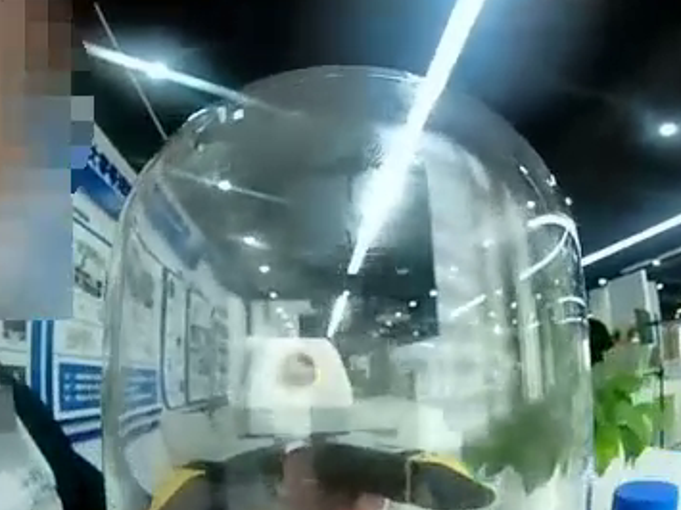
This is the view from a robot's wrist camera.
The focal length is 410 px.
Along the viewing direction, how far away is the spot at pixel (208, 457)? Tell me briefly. Roughly 0.067 m.
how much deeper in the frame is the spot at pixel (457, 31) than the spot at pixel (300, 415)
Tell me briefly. Around 1.681 m deeper.
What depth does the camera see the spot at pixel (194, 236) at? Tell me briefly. It's 0.086 m away.
